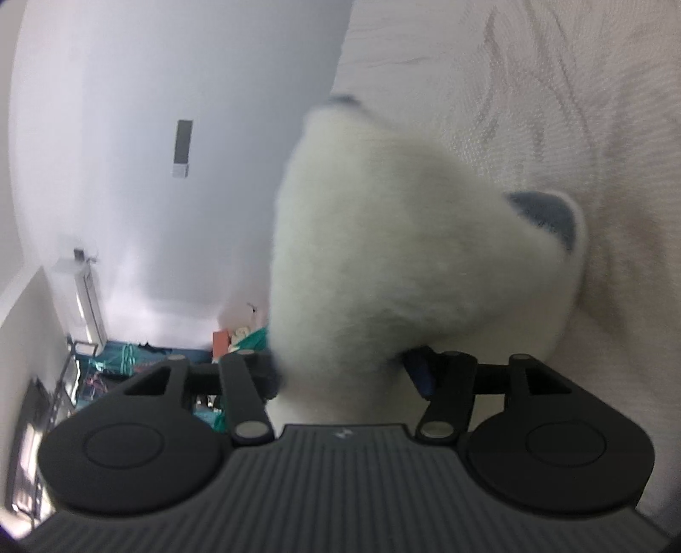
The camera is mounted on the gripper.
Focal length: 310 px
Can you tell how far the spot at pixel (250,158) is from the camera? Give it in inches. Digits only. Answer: 62.1
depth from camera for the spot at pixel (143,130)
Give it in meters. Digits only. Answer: 1.319
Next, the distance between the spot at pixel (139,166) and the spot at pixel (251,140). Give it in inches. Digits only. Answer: 26.1
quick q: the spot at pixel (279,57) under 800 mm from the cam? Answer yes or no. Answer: No
